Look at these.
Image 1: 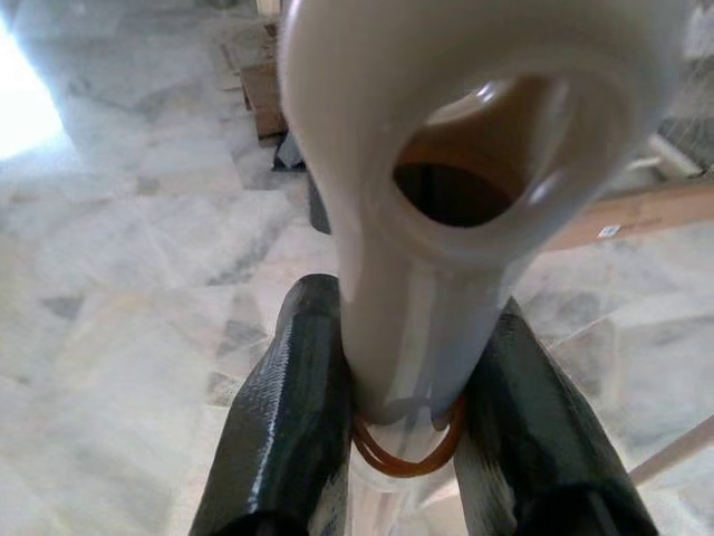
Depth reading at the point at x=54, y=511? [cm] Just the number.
74.9
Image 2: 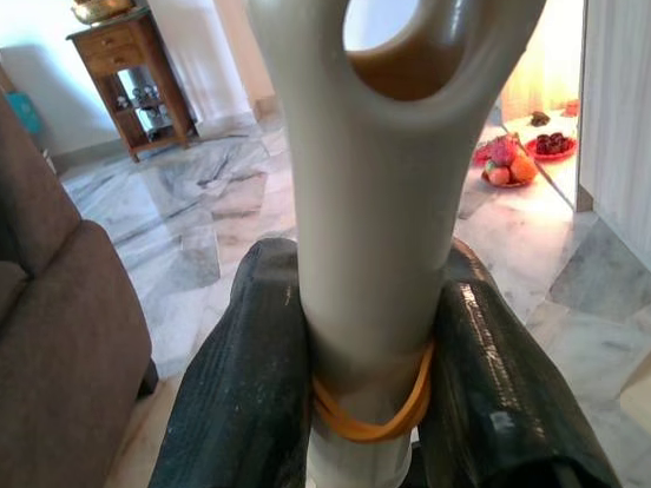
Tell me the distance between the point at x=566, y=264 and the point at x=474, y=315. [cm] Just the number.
125.7
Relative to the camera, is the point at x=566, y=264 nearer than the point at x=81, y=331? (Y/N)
N
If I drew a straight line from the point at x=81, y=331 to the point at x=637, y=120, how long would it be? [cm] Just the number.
114.5
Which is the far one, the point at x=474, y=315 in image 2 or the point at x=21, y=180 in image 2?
point at x=21, y=180 in image 2
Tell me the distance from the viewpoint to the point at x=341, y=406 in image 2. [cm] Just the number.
7.4
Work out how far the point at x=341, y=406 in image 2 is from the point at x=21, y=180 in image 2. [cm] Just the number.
95.2
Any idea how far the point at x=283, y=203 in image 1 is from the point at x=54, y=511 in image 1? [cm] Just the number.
79.4
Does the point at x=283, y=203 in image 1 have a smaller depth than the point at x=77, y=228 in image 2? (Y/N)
N
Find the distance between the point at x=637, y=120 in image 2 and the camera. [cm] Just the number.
95.2
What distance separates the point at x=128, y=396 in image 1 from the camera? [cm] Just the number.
86.3
